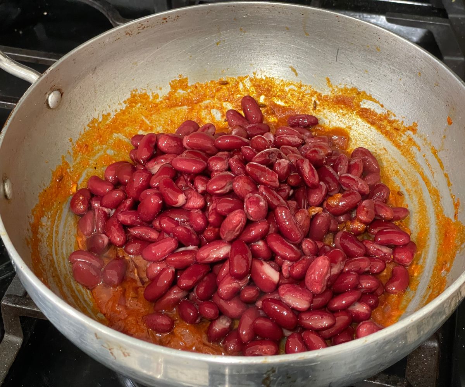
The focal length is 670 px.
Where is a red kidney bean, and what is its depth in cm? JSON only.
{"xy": [318, 275], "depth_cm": 30.6}
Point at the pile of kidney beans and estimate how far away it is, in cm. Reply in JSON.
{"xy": [248, 233], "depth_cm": 32.1}
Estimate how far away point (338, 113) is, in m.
0.403
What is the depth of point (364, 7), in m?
0.442
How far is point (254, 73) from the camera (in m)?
0.410
